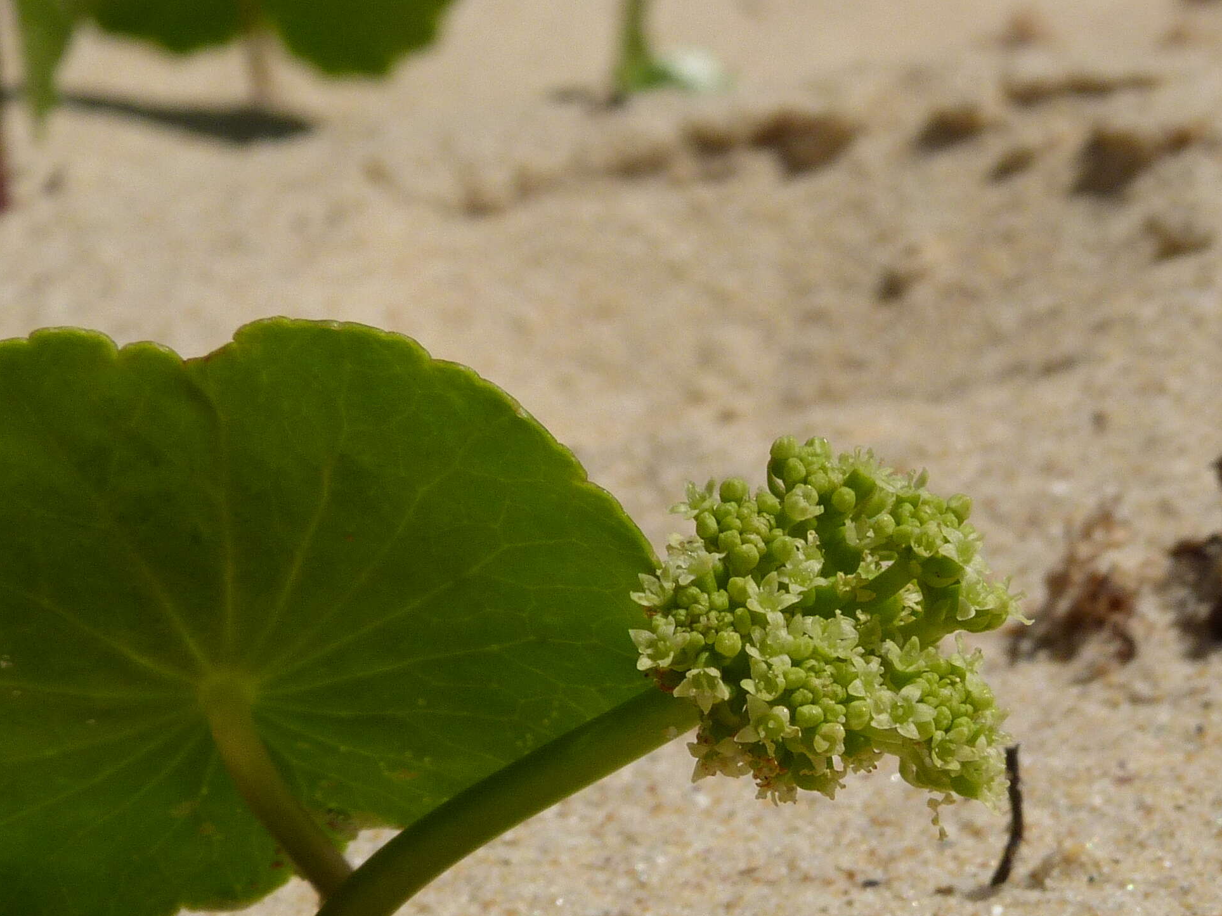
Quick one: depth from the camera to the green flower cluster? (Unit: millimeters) 260
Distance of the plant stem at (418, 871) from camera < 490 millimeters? yes
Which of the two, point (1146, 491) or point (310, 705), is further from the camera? point (1146, 491)
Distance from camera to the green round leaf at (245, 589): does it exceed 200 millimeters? yes
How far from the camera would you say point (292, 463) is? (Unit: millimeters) 270
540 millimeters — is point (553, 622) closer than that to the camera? yes
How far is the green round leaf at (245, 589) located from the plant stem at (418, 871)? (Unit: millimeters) 27
